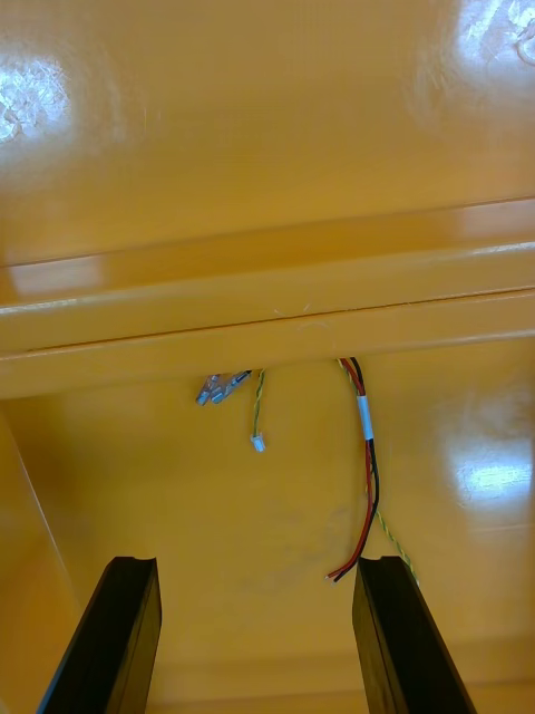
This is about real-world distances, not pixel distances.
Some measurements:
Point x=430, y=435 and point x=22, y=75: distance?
23.6 centimeters
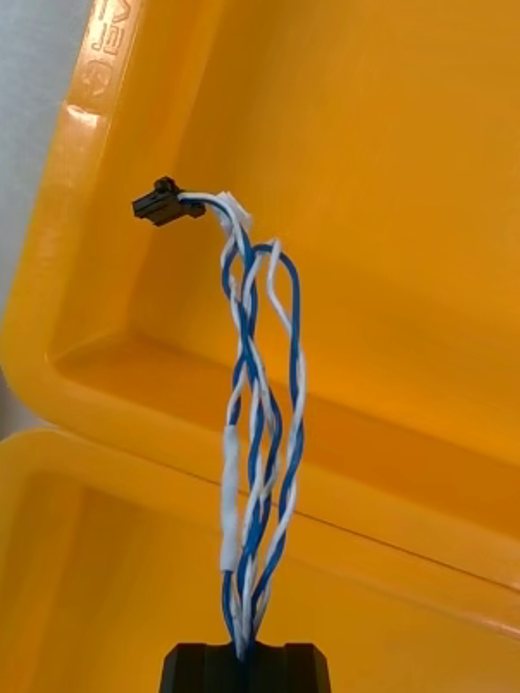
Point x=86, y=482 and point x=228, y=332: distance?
8.3 centimeters
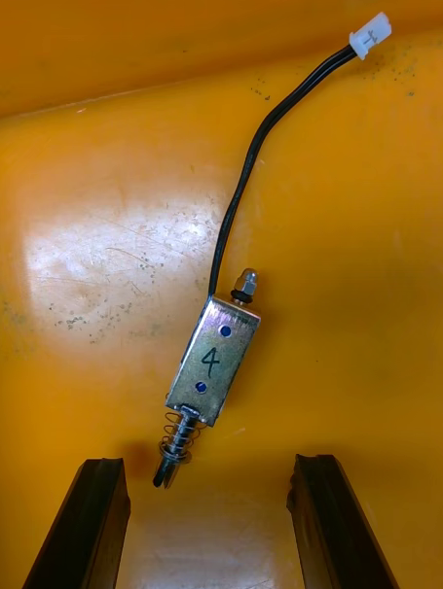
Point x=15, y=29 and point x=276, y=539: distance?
14.3 centimeters
